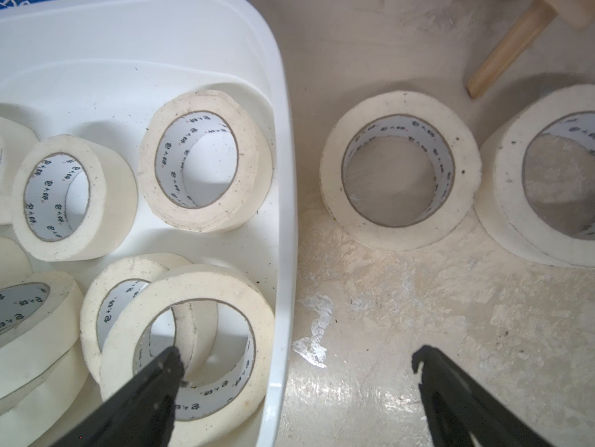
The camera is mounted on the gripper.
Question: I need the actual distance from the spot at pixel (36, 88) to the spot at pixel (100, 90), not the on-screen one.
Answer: roughly 6.9cm

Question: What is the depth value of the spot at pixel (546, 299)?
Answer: roughly 19.4cm

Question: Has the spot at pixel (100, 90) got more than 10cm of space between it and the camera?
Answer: yes

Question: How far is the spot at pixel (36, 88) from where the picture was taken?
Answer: roughly 27.7cm

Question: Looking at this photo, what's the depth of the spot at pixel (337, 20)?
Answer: roughly 24.3cm

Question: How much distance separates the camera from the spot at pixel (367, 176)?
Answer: roughly 22.7cm

